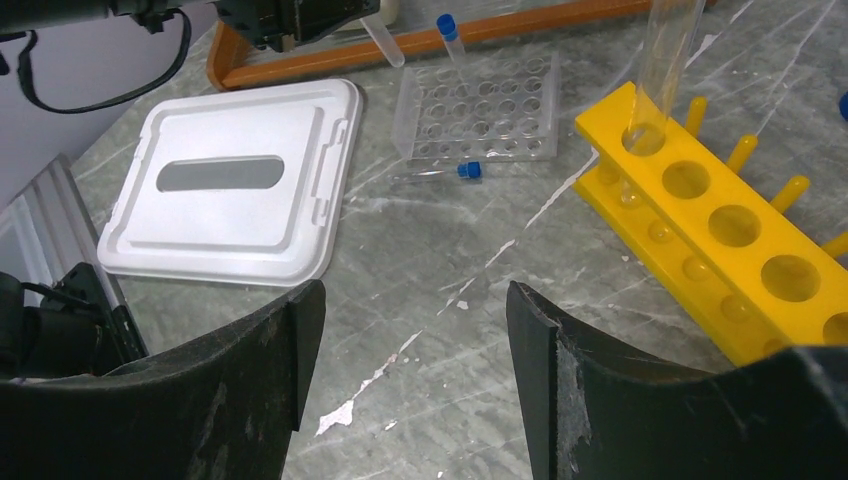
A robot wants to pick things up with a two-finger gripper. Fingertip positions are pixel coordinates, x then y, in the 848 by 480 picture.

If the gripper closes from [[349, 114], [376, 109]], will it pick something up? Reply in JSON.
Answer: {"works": false, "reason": "misses"}

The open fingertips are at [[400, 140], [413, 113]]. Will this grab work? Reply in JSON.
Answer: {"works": false, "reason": "too_narrow"}

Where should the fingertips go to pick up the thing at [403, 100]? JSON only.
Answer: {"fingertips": [[392, 115], [433, 96]]}

